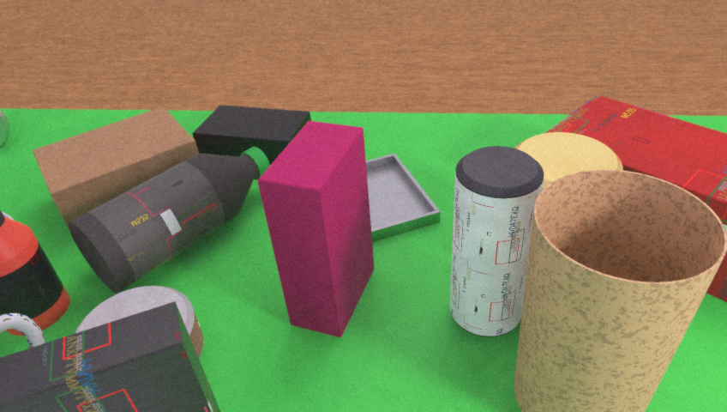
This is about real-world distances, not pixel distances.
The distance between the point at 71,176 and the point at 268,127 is 19.9 cm.
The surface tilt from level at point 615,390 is 88°.
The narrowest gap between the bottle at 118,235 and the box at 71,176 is 2.0 cm.
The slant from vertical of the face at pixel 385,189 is 90°.
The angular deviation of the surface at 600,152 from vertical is 90°.
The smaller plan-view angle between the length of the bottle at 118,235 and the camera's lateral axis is 48°.
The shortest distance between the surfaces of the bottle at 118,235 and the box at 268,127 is 3.4 cm.
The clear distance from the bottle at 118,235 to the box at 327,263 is 9.4 cm.
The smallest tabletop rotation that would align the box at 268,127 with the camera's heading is 71°.
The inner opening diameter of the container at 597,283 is 8.4 cm.
